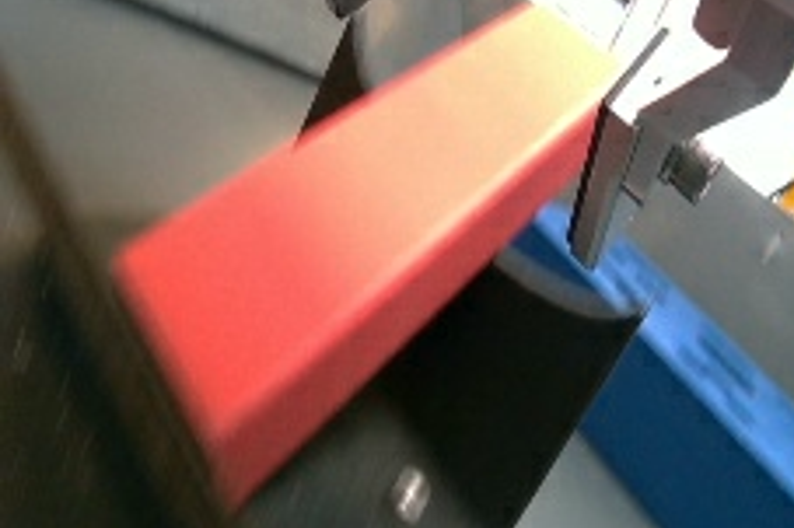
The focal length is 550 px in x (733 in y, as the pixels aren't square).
(1) Need to know how long the long red-orange rectangular block seen at (x=267, y=302) is before moving on. Give it in millimeters.
Solution: 143
(2) What's the z-distance of the long red-orange rectangular block seen at (x=267, y=302) from the camera? Give it in millimeters.
Solution: 108
